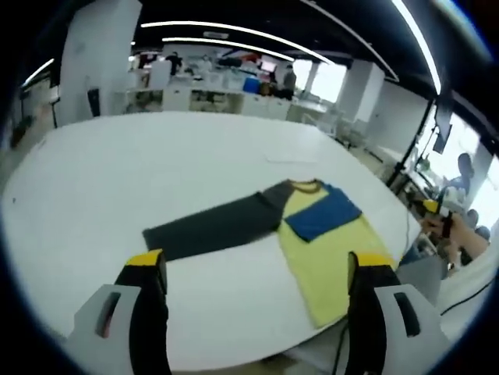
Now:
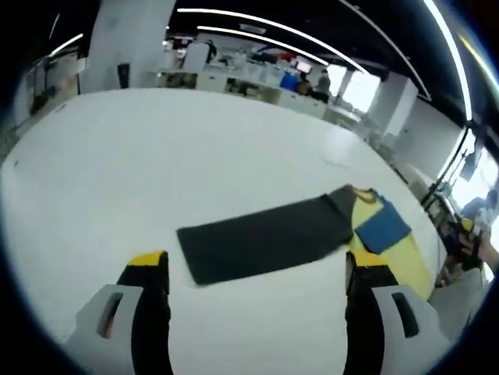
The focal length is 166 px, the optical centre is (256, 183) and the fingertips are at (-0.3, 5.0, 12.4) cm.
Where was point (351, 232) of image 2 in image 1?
[280, 221]
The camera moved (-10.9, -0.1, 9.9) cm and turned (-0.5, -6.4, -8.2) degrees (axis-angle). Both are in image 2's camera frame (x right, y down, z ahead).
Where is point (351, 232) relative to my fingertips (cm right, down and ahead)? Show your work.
Same point in image 1: (280, 221)
Lens distortion: too large to triangulate
Depth ≈ 29.1 cm
Right of the camera ≈ 19.6 cm
Down from the camera ≈ 10.2 cm
Offset = (right, down, depth) - fingertips = (19.6, 10.2, 29.1) - (-0.3, 5.0, 12.4) = (19.9, 5.2, 16.7) cm
Between the fingers? no
